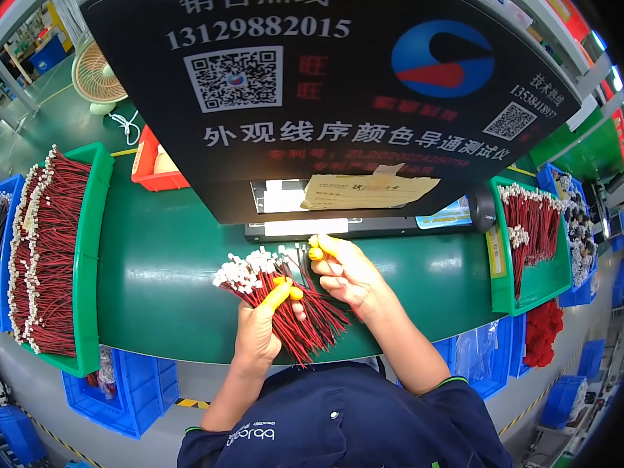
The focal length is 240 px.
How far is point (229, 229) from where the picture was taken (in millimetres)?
373

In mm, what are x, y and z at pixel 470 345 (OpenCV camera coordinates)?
(661, 447, 741)

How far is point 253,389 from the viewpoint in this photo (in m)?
0.277

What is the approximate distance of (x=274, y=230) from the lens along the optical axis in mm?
318

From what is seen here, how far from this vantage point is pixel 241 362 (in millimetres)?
258

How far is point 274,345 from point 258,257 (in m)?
0.117

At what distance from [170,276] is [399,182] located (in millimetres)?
362

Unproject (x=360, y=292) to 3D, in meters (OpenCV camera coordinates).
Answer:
(0.064, 0.074, 0.298)

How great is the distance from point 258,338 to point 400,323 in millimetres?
189

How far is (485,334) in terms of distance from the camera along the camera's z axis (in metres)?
0.830

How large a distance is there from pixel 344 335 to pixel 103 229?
1.592 ft

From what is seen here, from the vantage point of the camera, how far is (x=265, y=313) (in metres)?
0.268

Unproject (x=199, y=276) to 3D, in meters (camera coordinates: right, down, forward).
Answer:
(-0.176, 0.067, 0.343)

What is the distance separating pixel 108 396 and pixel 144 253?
0.856 meters

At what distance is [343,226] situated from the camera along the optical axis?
0.329 meters

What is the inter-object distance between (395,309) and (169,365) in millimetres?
1093

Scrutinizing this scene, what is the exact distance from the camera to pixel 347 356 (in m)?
0.341

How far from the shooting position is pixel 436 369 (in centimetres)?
28.4
